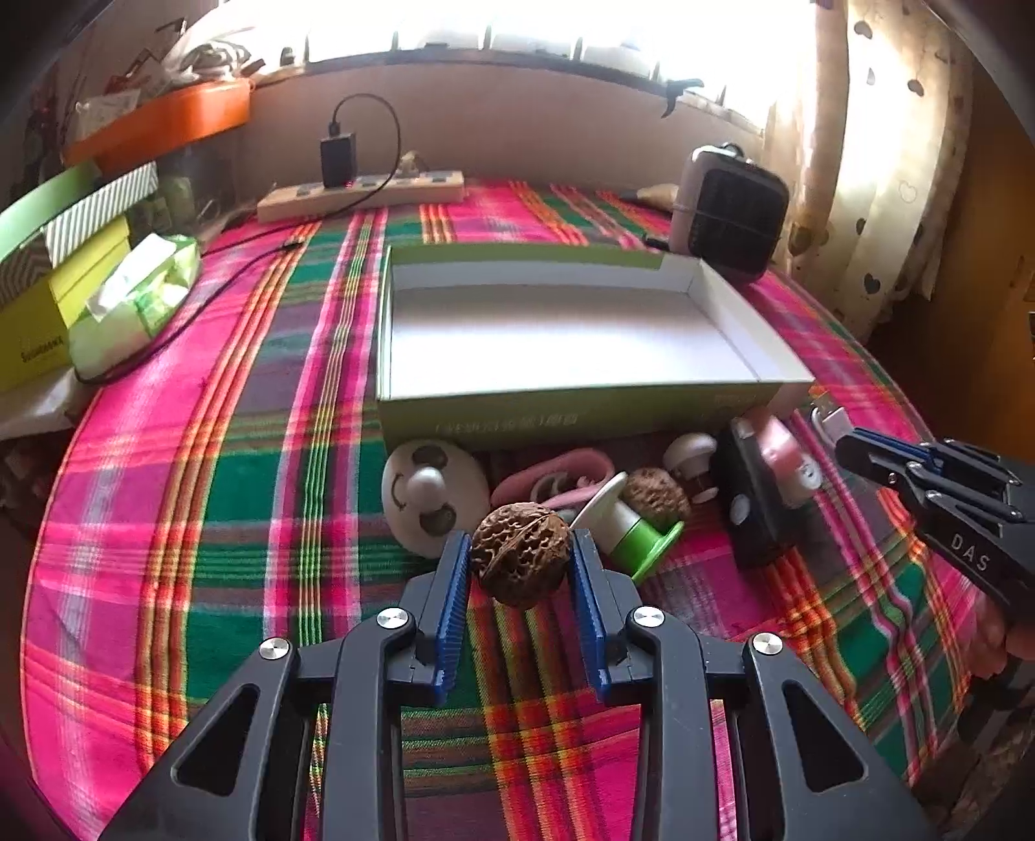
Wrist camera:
<question>When rendering a z-buffer whose values increase with distance from the camera, which has the larger value, the brown wrinkled walnut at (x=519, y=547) or the power strip?
1. the brown wrinkled walnut
2. the power strip</question>
<answer>2</answer>
<question>If two balls were rolled at equal speed straight from the camera, one to the brown wrinkled walnut and one to the power strip, which object would be hit first, the brown wrinkled walnut or the power strip?
1. the power strip
2. the brown wrinkled walnut</question>
<answer>2</answer>
<question>After rotating the image 180 degrees, would the power strip be shown higher than the brown wrinkled walnut?
1. no
2. yes</question>
<answer>1</answer>
